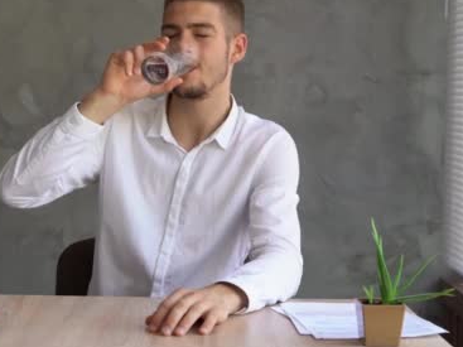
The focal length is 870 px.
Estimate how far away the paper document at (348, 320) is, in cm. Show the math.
Edges: (271, 308), (445, 332)
Physical span ≈ 32.6 cm
Apparent span = √((445 − 271)² + (332 − 308)²) = 176 px
Depth = focal length × physical span ÷ apparent span = 870 × 32.6 ÷ 176 = 161.1 cm
